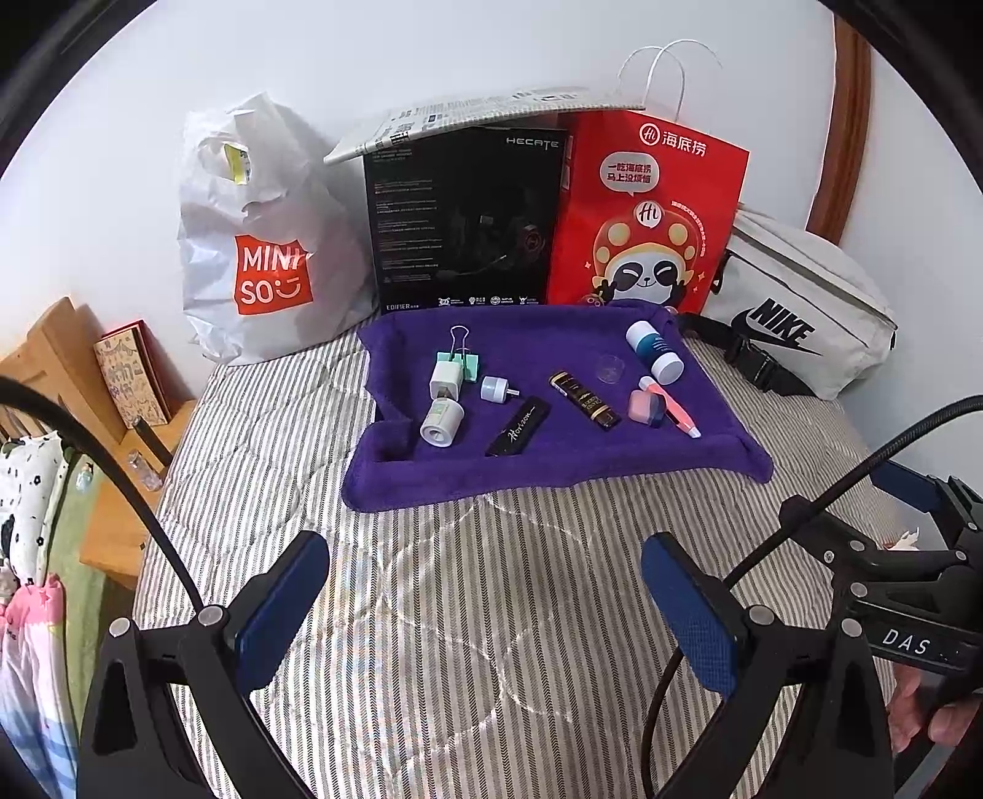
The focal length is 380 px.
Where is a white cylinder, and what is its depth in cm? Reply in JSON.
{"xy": [442, 423], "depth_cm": 30.2}
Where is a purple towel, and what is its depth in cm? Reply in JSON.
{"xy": [523, 345], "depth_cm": 41.1}
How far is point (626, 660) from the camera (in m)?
0.206
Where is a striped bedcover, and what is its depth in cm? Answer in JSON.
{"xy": [486, 645], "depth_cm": 21.8}
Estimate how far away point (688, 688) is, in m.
0.185
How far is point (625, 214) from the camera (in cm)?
35.4
